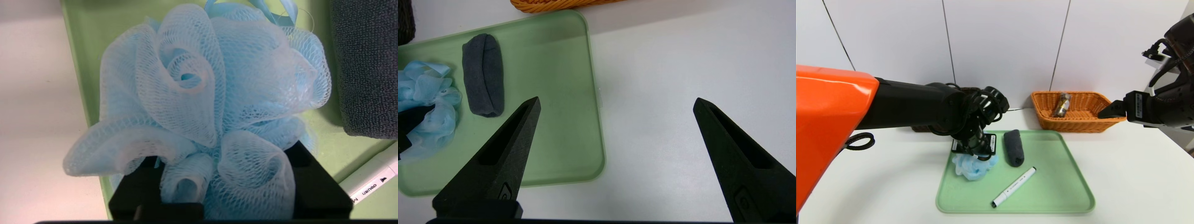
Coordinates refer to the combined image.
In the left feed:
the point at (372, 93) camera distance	117 millimetres.
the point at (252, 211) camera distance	77 millimetres.
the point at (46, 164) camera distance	168 millimetres.
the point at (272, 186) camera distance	76 millimetres.
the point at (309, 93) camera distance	97 millimetres.
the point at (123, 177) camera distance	84 millimetres.
